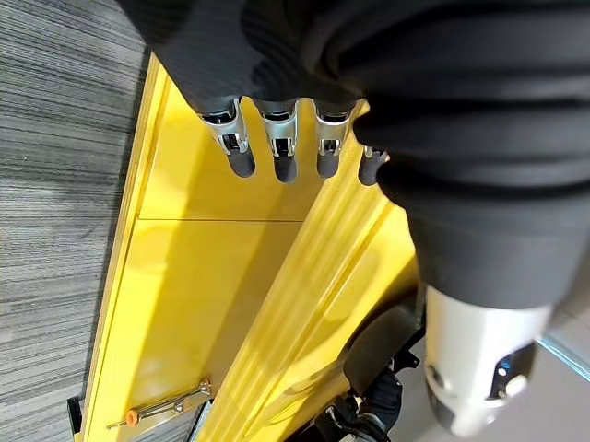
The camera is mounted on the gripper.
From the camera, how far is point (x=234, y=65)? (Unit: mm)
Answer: Point (x=234, y=65) sits 77 mm from the camera.
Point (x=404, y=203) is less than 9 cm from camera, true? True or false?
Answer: True.
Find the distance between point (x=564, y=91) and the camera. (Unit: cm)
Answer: In this image, the depth of point (x=564, y=91) is roughly 4.1 cm.
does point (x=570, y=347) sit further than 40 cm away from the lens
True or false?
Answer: True.
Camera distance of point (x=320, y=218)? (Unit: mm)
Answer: Along the camera's viewing axis, point (x=320, y=218) is 192 mm out.
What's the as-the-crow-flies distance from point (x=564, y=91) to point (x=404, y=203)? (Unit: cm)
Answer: Taking depth into account, point (x=564, y=91) and point (x=404, y=203) are 3.1 cm apart.
